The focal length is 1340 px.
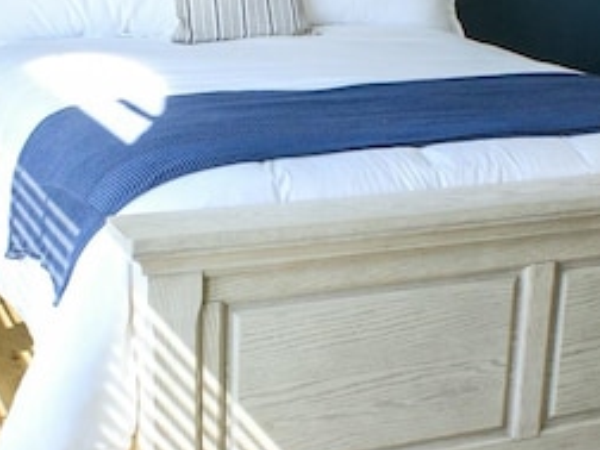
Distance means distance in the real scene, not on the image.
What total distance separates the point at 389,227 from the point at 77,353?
55 cm

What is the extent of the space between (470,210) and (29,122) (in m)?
1.07

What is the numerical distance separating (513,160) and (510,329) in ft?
1.11

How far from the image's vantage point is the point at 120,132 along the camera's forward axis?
2575 mm

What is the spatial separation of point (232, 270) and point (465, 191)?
469 mm

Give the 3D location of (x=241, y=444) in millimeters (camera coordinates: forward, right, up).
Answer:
(2282, -99, -370)

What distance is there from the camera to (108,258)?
2204mm

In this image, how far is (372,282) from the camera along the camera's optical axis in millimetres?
2295

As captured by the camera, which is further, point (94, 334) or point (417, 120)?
point (417, 120)

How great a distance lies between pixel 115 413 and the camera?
223cm

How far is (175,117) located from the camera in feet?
8.58

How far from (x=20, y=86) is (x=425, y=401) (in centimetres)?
127

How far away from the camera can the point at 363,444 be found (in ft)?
7.79

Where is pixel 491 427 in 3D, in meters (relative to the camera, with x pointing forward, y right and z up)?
(2.49, 0.35, -0.37)

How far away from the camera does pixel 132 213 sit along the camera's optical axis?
2.26 metres

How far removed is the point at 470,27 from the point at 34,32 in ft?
5.96

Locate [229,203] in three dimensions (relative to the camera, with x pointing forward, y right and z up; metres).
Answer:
(2.32, -0.12, 0.04)

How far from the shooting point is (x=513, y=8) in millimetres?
4796

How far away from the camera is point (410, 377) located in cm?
238
